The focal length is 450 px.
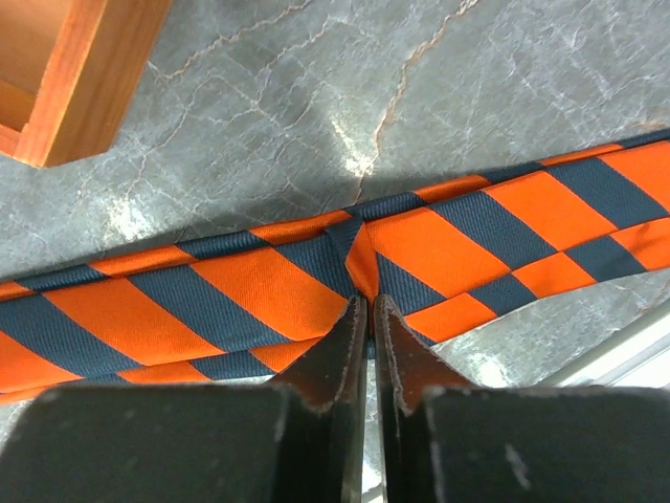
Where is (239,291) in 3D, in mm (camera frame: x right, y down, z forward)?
(-36, 15, 177)

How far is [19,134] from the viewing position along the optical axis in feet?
0.385

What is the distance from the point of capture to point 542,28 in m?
0.165

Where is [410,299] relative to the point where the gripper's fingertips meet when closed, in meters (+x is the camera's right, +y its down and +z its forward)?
(0.019, 0.002, 0.033)

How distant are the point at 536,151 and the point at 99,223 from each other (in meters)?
0.172

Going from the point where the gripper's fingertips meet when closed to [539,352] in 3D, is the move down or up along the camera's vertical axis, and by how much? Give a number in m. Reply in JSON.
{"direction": "down", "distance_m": 0.032}

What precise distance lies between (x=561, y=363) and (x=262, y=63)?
19.1 cm

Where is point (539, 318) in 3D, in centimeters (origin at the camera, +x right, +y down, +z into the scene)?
(9.7, 3.1, 20.5)

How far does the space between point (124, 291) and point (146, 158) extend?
50 mm

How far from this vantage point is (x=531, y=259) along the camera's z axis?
185mm

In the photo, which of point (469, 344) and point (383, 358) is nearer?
point (383, 358)

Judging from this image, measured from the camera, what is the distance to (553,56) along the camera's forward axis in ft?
0.554

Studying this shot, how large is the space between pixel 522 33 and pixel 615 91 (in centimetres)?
4.8

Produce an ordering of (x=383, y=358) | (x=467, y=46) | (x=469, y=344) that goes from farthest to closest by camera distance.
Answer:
(x=469, y=344), (x=467, y=46), (x=383, y=358)

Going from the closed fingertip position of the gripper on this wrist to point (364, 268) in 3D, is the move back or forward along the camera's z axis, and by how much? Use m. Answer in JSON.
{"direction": "forward", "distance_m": 0.023}

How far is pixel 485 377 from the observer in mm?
212

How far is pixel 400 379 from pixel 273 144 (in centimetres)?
11.6

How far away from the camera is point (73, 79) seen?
115 mm

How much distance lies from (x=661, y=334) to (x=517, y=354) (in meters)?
0.079

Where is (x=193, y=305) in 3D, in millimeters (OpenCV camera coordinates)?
(-54, 21, 178)

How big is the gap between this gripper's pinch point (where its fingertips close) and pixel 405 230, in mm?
41

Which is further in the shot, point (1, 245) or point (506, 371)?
point (506, 371)

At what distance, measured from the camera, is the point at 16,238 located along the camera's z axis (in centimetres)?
17.3

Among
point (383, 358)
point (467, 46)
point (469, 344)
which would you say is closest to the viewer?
point (383, 358)

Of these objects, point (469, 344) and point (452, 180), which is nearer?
point (452, 180)

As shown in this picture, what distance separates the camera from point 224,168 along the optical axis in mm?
172

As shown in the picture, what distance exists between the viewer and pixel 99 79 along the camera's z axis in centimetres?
12.8
